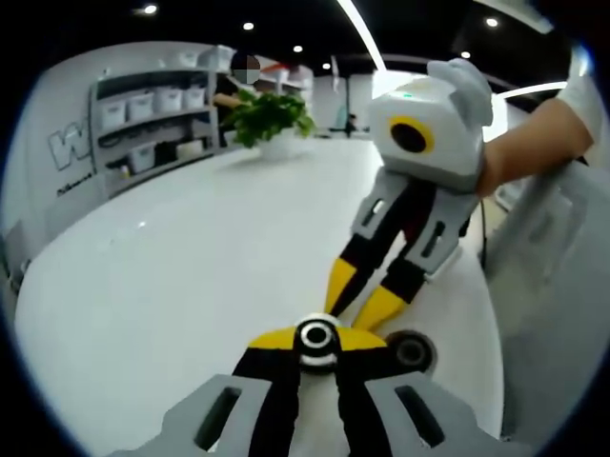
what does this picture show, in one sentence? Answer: a fisheye view of two yellow-tipped grippers coming together around a small round part on a white table, one of them held by a person.
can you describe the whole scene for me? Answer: two grippers with yellow tips meet over a big white table, and the near one is holding a round metal and black part while a similar dark ring sits next to it. a person's arm reaches in from the right, holding the other gripper. at the back there's a leafy green plant, shelves with white bins and a dark ceiling with bright lights.
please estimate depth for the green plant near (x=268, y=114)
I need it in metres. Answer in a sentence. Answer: The green plant near (x=268, y=114) has a depth from the camera of 0.611 m.
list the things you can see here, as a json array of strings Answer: ["white table", "near gripper with yellow tips", "hand-held gripper with yellow tips", "round metal and black part", "dark ring", "person's arm", "green plant", "shelves", "white bins", "ceiling lights"]
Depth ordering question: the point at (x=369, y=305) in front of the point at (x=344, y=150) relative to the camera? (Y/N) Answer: Y
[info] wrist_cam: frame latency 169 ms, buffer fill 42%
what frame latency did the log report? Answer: the log reported a frame latency of 169 ms.
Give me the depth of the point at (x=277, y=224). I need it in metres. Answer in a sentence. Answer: As far as I can tell, the point at (x=277, y=224) is 0.296 m from the camera.
